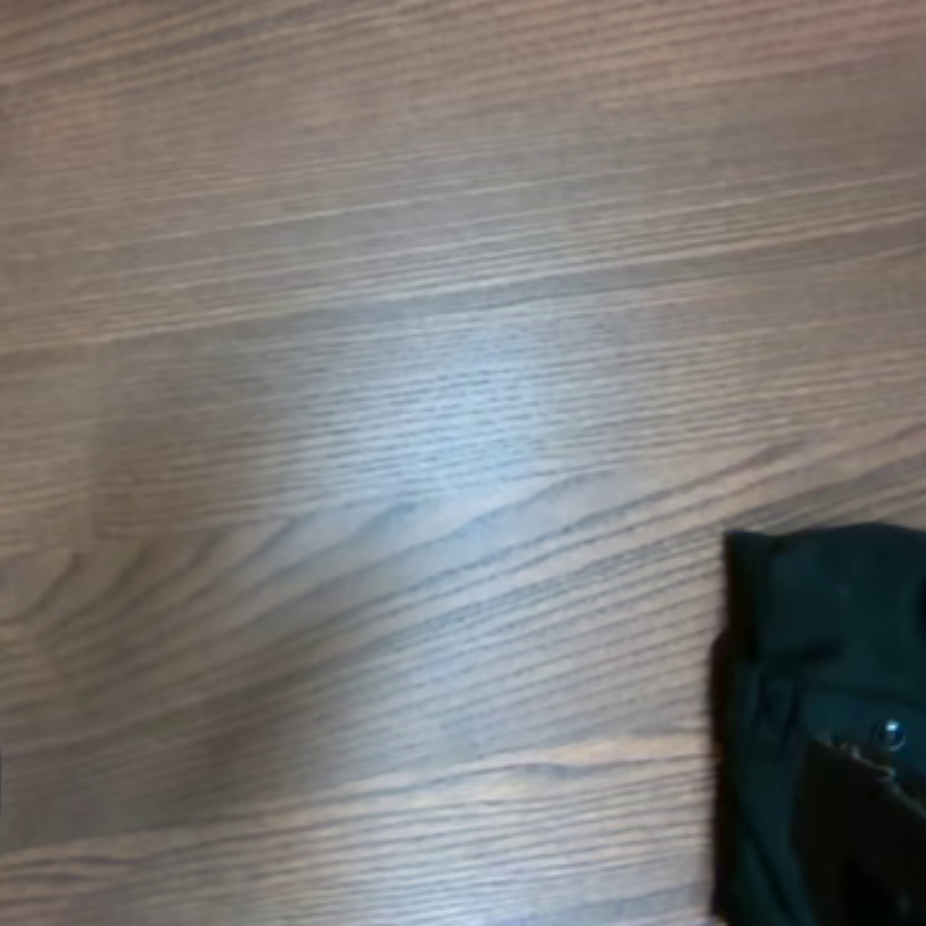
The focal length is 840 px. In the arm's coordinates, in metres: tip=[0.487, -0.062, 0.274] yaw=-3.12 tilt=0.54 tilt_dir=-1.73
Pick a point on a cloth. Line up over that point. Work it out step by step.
Cloth: pixel (919, 646)
Where the gripper would land: (327, 589)
Error right in the picture ≈ 0.258 m
Error up in the picture ≈ -0.023 m
Picture right, in the arm's axes = (cos(yaw), sin(yaw)) = (cos(-3.12), sin(-3.12)) = (-1.000, -0.022)
Picture up, in the arm's axes = (-sin(yaw), cos(yaw)) = (0.022, -1.000)
Move = error right × picture right + error up × picture up = 0.258 × (-1.000, -0.022) + (-0.023) × (0.022, -1.000) = (-0.259, 0.017) m
Target = tip + move = (0.487, -0.062) + (-0.259, 0.017) = (0.228, -0.045) m
Length of the move = √((-0.259)² + 0.017²) = 0.260 m
Lined up before moving (within 0.02 m)? 0.260 ≥ 0.02, so no
